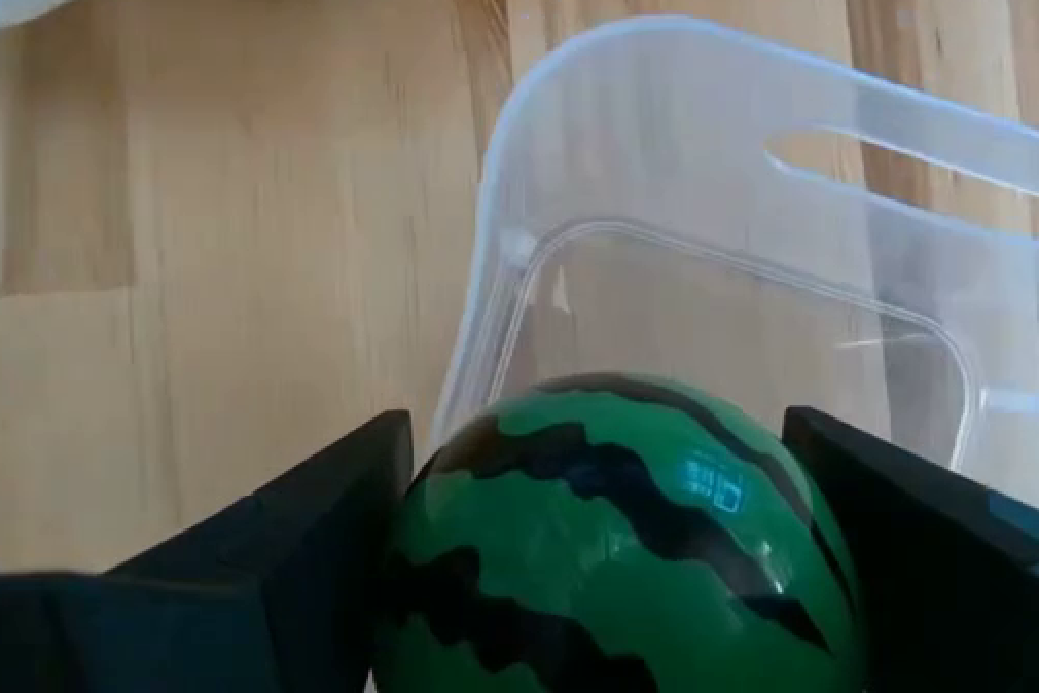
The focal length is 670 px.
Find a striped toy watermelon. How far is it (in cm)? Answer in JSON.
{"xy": [618, 558], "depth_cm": 6.5}
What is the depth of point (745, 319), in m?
0.168
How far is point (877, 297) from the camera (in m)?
0.170
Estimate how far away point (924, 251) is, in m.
0.171
